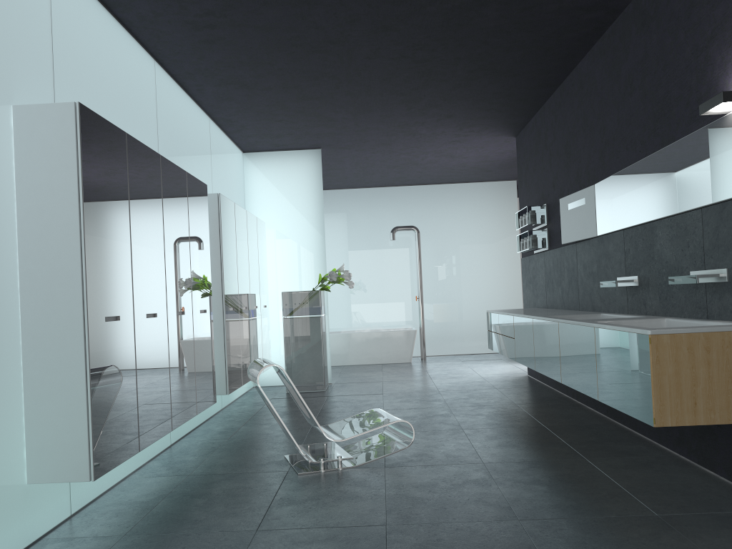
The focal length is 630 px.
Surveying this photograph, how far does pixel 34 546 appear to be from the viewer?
367 cm

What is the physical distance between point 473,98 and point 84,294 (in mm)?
5743

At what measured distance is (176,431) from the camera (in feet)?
20.9

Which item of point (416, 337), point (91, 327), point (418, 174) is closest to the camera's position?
point (91, 327)

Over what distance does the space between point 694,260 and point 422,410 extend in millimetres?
3706

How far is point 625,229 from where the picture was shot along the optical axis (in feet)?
19.0

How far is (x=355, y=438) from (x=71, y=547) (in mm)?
2933

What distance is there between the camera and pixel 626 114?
5672 mm

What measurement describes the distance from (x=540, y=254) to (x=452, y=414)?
9.85ft

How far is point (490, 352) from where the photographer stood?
1389 centimetres

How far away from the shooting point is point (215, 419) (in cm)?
743

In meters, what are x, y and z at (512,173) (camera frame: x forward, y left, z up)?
(13.16, -3.05, 2.39)

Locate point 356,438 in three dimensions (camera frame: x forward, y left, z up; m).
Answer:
(6.09, 0.09, -1.44)

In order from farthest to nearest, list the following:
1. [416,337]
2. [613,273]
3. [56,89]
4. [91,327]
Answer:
[416,337] > [613,273] > [56,89] > [91,327]

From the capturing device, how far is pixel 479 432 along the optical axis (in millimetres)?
6121

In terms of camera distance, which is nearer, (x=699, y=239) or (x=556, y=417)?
(x=699, y=239)

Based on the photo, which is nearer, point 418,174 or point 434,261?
point 418,174

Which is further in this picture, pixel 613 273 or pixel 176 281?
pixel 613 273

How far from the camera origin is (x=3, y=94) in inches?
143

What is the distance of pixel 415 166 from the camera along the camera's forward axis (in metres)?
12.0

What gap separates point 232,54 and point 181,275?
2320mm

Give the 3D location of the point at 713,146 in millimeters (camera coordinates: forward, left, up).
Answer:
(4182, -2290, 933)

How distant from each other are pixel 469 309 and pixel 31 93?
1101 cm
